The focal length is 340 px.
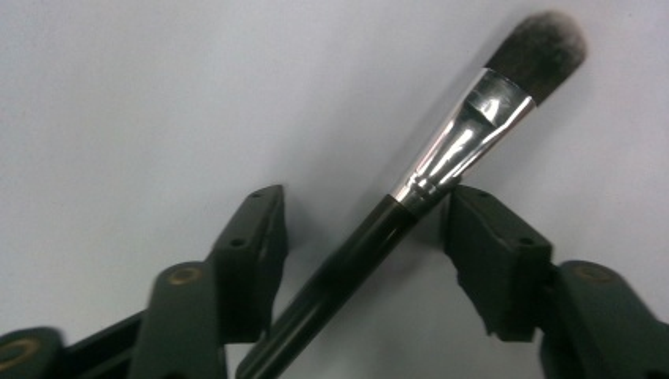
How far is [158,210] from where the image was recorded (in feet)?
0.345

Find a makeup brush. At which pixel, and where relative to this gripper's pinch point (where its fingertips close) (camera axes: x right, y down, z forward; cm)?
[464,133], offset (2.2, -2.1, -2.9)

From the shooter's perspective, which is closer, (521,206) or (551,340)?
(551,340)

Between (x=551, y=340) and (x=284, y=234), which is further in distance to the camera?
(x=284, y=234)

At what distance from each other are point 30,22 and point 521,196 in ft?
0.506

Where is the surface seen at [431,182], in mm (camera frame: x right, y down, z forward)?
(24, -2, 86)

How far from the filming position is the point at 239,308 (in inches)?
2.69

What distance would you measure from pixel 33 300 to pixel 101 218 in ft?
0.115

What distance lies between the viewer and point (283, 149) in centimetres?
10.4

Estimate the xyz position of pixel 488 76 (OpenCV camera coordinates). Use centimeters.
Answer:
(3.8, -2.8, 8.4)

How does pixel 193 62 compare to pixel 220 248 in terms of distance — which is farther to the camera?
pixel 193 62

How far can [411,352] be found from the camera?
0.113m

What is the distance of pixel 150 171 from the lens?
10.4cm

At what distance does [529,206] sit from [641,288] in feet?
0.157

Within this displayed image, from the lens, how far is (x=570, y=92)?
10.4 centimetres

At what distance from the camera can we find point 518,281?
0.218ft

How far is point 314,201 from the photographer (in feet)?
0.347

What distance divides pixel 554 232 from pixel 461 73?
0.059 meters
